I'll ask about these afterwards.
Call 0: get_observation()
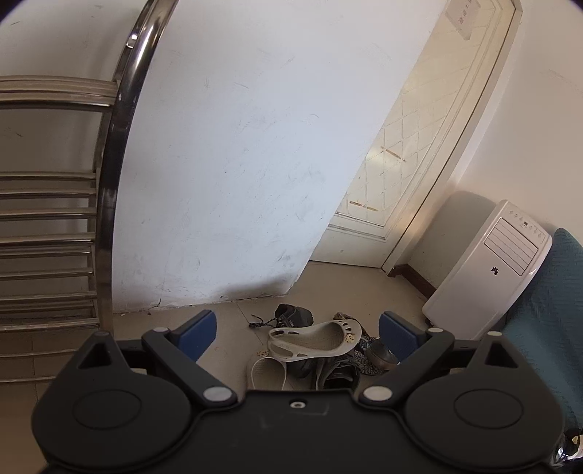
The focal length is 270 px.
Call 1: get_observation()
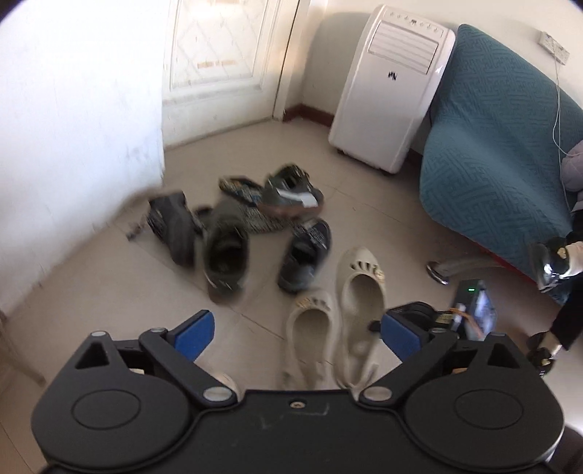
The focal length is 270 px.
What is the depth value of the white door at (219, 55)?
80.3 cm
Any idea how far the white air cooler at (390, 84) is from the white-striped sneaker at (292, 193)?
62.9 cm
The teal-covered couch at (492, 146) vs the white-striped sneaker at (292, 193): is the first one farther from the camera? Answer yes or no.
Yes
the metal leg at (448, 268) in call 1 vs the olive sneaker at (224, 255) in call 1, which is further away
The metal leg
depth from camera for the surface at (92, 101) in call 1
38.2 cm
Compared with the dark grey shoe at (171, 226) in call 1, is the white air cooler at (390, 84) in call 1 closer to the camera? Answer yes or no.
No
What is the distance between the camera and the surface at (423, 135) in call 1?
112.0 cm
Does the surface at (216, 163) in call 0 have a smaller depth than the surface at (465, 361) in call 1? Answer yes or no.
No
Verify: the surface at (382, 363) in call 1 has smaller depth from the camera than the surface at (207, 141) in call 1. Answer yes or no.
Yes
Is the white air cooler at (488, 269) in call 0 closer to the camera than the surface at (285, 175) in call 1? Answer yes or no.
No
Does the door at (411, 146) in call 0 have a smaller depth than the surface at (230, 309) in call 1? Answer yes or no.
No
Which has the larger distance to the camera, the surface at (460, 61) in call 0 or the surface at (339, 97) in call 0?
The surface at (460, 61) in call 0
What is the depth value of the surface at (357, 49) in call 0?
46.6 cm
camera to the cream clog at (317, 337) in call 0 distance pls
64.3 cm
